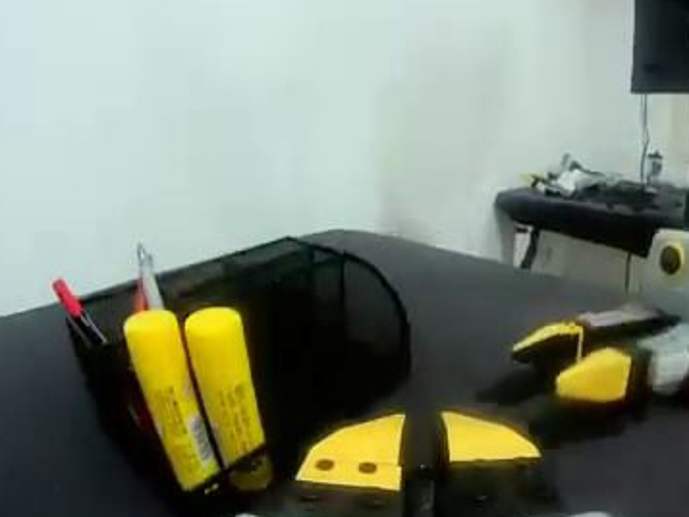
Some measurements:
The scene depth at the cluttered desk @ (608, 205) is 1.092 m.
The spot at (477, 176) sits 1.131 m from the camera.
From the camera, the spot at (479, 45) is more distant than the spot at (321, 485) by 0.905 m.
Looking through the camera, the spot at (523, 99) is about 1.212 m away.
Relative to the camera, the spot at (670, 188) sits at a depth of 1.465 m.
Ranking the spot at (211, 255) and the spot at (85, 400) by depth, the farther comes out as the spot at (211, 255).
